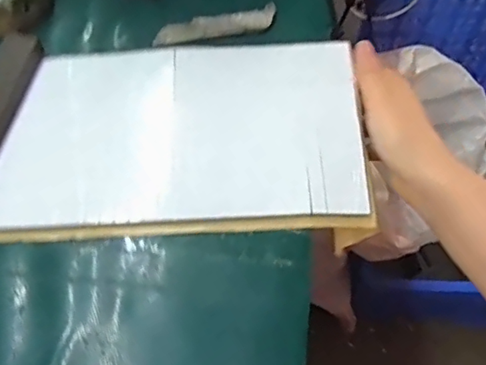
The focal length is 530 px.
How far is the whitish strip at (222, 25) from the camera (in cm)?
45.4
